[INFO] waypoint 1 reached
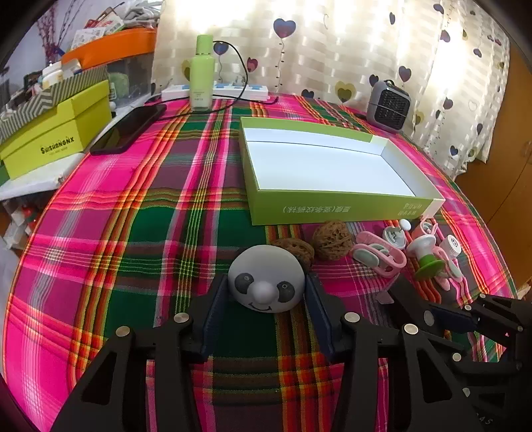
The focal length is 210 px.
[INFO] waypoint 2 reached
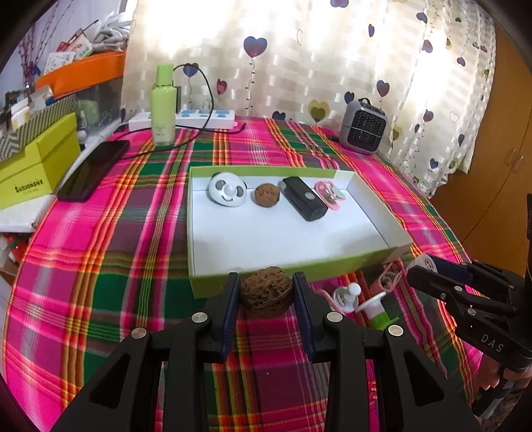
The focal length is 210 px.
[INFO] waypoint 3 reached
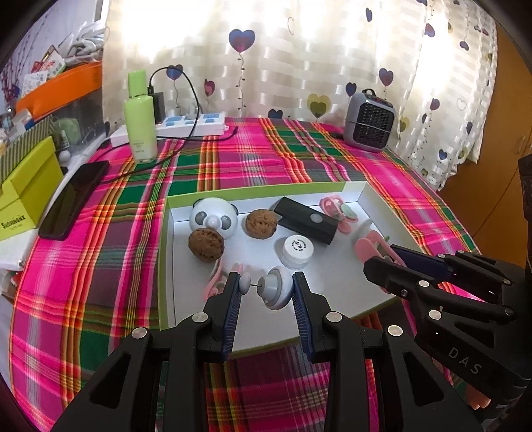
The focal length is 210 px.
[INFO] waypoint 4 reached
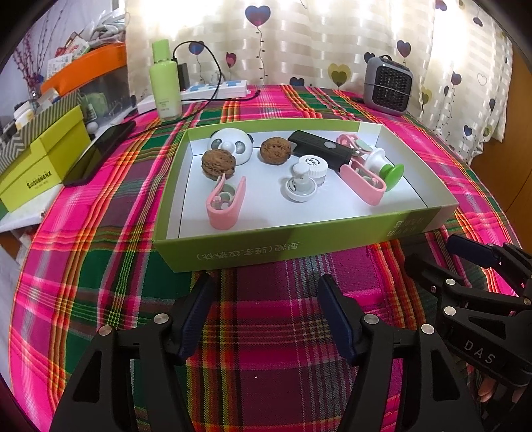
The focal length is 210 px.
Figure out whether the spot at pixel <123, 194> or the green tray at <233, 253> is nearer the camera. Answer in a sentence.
The green tray at <233, 253> is nearer the lens.

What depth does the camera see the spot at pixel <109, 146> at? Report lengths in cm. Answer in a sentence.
The depth is 23.3 centimeters.

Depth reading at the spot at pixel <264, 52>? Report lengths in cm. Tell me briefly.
Around 38.9 centimeters.

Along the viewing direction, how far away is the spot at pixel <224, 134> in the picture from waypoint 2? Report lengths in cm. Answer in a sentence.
It's 38.4 centimeters away.

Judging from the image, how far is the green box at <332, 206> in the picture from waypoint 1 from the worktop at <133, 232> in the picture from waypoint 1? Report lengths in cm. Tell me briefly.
Around 16.2 centimeters.

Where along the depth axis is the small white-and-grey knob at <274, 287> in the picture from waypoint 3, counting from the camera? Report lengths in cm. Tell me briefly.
Roughly 10.6 centimeters.

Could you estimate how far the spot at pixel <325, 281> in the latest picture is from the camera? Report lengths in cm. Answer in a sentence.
It's about 10.5 centimeters away.

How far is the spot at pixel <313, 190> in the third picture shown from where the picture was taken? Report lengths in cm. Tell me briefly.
Roughly 22.6 centimeters from the viewpoint.

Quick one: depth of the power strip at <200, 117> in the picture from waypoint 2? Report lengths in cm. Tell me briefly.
38.5 centimeters or so.

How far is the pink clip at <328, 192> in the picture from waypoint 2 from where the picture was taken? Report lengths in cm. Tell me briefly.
Looks like 26.7 centimeters.

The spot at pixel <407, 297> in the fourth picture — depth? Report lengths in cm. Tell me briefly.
Roughly 11.3 centimeters.

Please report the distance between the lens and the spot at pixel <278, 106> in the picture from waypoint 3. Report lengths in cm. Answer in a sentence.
I'd estimate 48.1 centimeters.

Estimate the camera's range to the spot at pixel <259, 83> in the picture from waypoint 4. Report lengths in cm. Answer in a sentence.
Its depth is about 46.3 centimeters.

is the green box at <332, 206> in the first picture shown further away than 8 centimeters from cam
yes

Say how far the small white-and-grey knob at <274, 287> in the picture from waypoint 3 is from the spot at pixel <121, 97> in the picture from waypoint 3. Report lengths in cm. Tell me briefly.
Straight line: 58.7 centimeters.

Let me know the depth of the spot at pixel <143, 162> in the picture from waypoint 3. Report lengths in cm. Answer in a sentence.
The depth is 28.0 centimeters.

